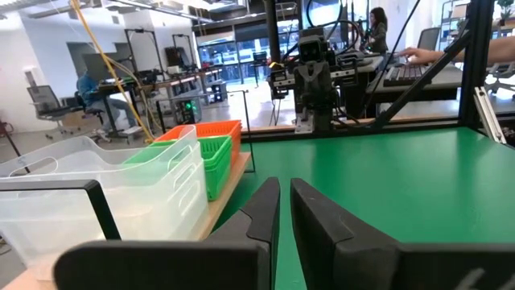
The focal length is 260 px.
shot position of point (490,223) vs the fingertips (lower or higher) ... lower
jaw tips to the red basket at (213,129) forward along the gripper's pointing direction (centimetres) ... 41.1
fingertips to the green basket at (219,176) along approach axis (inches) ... 10.6
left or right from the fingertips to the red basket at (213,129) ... left
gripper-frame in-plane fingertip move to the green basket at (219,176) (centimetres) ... 7.4 to the left, then 12.5 down
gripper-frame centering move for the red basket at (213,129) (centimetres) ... 10.4 to the left, then 9.0 down
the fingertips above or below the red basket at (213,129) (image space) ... below
